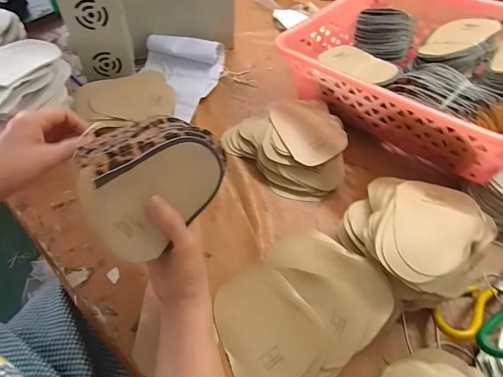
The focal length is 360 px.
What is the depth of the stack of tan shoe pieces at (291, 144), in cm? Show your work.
Edges: (220, 141), (348, 141)
Real span ≈ 20.9 cm
Span in pixels = 348 − 220 = 128 px
Depth = focal length × real span / span in pixels = 360 × 20.9 / 128 = 58.8 cm
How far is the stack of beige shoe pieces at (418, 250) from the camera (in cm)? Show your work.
Edges: (367, 185), (470, 283)
Real span ≈ 18.1 cm
Span in pixels = √((470 − 367)² + (283 − 185)²) = 142 px
Depth = focal length × real span / span in pixels = 360 × 18.1 / 142 = 45.9 cm
